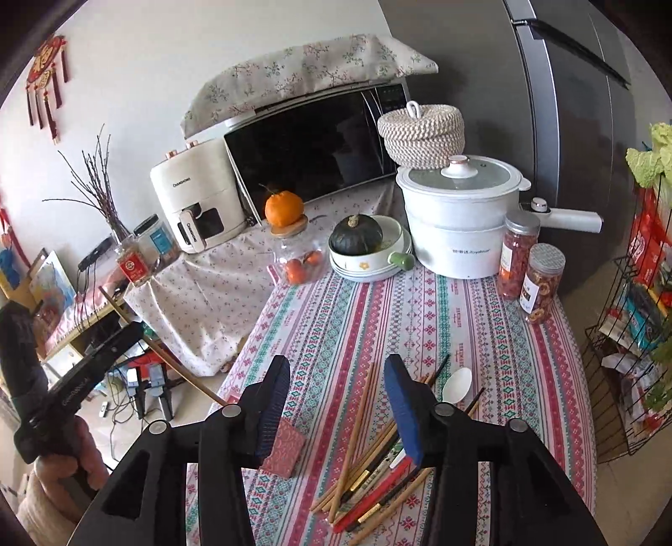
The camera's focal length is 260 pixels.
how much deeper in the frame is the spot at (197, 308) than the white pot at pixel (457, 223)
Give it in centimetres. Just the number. 37.3
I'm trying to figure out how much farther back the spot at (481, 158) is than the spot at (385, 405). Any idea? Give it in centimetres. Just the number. 9.3
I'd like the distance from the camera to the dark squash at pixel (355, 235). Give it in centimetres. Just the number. 47.0
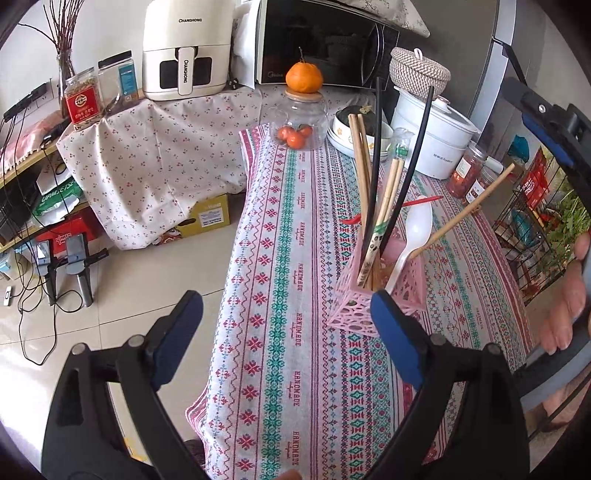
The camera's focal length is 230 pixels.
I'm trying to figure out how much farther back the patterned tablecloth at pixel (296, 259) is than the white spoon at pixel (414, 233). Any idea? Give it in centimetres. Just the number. 11.2
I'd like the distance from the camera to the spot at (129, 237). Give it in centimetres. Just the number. 56.1
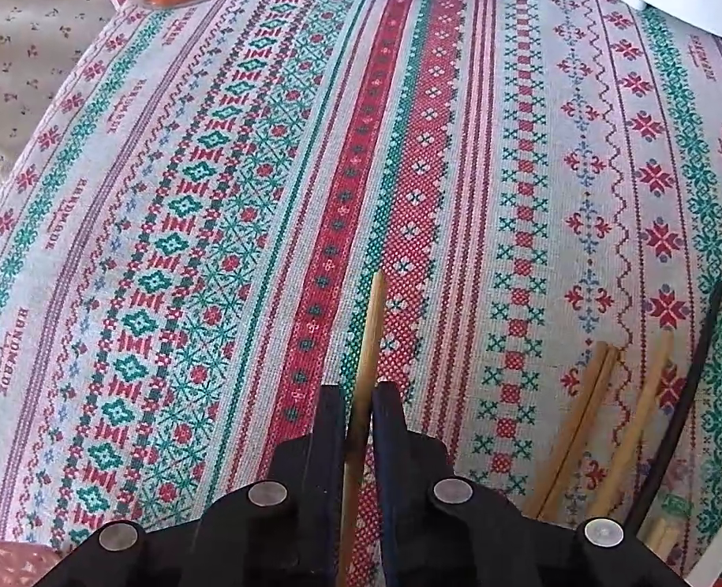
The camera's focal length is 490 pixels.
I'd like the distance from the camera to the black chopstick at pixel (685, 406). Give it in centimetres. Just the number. 13.3
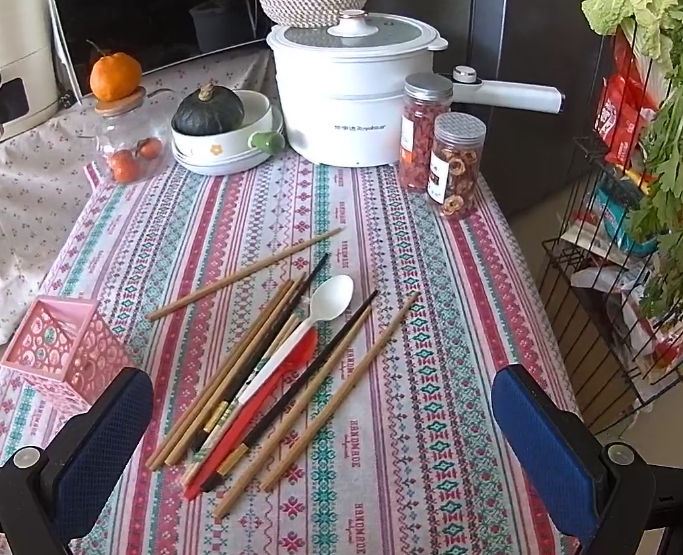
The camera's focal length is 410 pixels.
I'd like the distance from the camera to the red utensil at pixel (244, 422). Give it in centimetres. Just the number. 31.2
